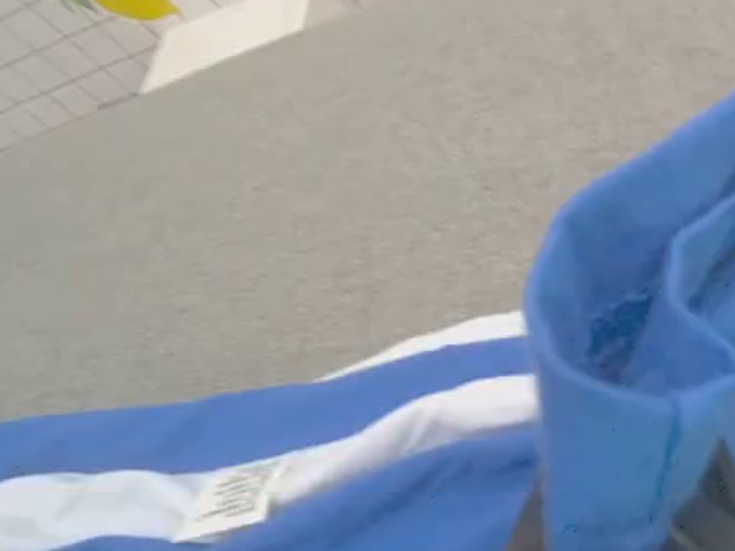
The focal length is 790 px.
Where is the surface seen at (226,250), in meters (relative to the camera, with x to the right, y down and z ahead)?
(-0.049, -0.009, 0.327)

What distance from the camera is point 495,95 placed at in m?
0.29

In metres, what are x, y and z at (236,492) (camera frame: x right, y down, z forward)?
(-0.031, 0.055, 0.213)

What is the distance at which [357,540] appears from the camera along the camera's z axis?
18.4cm

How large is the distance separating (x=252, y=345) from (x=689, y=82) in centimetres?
16.9

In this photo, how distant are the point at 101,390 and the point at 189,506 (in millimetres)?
115

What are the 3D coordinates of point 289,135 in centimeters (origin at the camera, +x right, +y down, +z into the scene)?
(-2.9, -5.7, 35.3)

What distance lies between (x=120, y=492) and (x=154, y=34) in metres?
0.93

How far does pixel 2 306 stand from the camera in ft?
1.30

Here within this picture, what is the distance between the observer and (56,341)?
355 mm

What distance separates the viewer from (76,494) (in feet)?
0.77

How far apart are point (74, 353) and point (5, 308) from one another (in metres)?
0.07

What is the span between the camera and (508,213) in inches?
10.00

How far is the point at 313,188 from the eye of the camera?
1.050 feet

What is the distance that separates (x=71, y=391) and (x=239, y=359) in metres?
0.08

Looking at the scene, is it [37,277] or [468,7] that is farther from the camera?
[37,277]

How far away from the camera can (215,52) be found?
3.177ft

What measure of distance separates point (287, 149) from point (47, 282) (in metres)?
0.12

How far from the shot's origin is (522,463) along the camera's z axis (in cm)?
17.0
